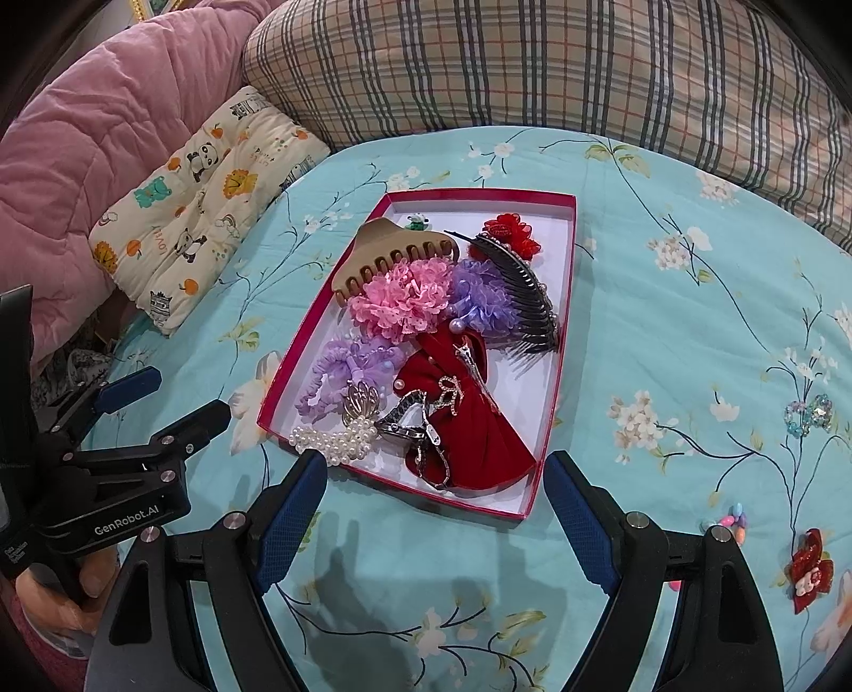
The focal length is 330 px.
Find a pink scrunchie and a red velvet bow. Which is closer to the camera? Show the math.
Pink scrunchie: pixel (405, 298), depth ≈ 24.2 cm
Red velvet bow: pixel (480, 426), depth ≈ 19.6 cm
Comparison: 19.6 < 24.2
Answer: red velvet bow
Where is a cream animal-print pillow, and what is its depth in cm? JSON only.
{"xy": [203, 213], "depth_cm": 40.0}
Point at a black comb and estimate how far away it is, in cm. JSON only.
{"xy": [533, 304], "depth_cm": 22.2}
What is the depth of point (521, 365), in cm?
22.9
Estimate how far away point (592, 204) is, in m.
0.28
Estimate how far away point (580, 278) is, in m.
0.26
